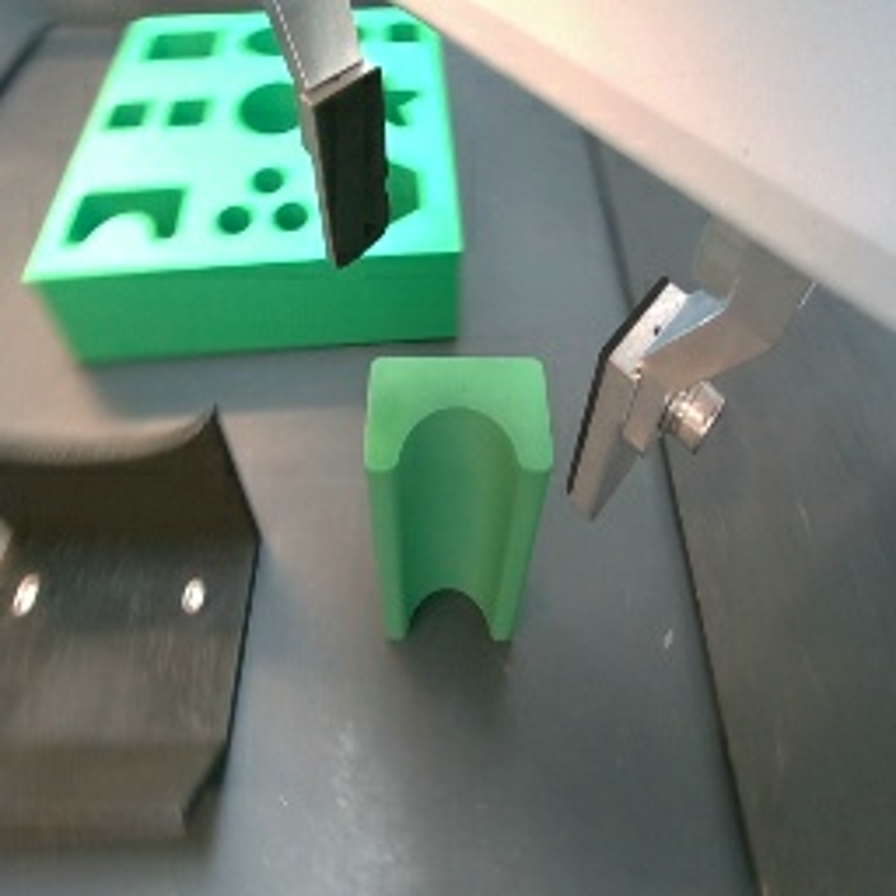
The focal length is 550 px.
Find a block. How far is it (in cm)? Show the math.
Position in the image: (460, 453)
Endpoints: (372, 498), (540, 498)
Span in the image = 540 - 372 = 168 px
Actual span ~ 5.4 cm
Depth = focal length * actual span / span in the image = 550 * 5.4 / 168 = 17.7 cm
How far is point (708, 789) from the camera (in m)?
0.220
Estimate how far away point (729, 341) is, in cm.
9.0
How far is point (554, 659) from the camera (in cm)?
24.4
